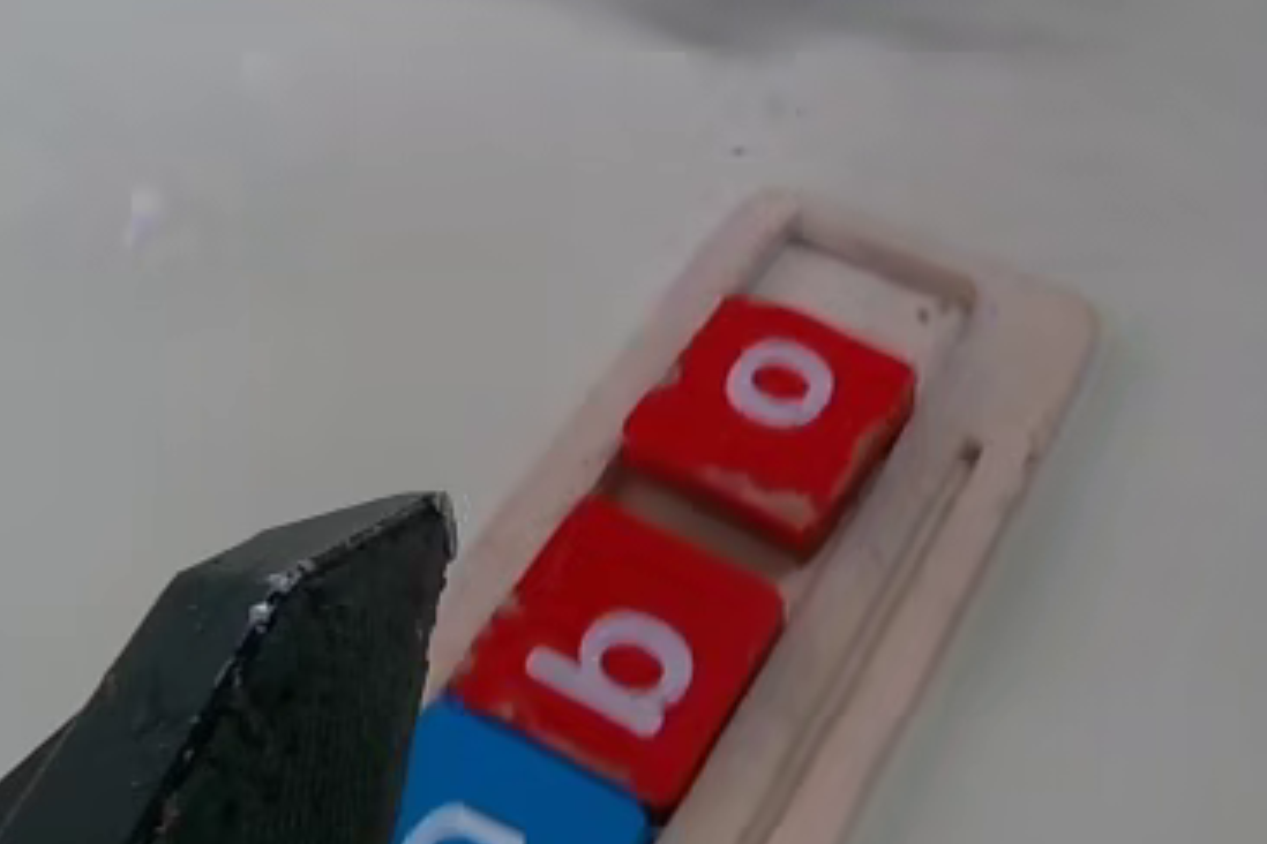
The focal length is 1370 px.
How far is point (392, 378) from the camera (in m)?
0.203
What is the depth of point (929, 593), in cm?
17.8
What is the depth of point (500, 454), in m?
0.196
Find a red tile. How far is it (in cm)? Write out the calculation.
Location: (777, 413)
Edge pixels: (679, 367), (869, 467)
Span in the image = sqrt((869 - 679)^2 + (467 - 367)^2) = 215 px
Actual span: about 3.0 cm
Distance from the camera = focal length * actual span / span in the image = 1370 * 3.0 / 215 = 19.1 cm
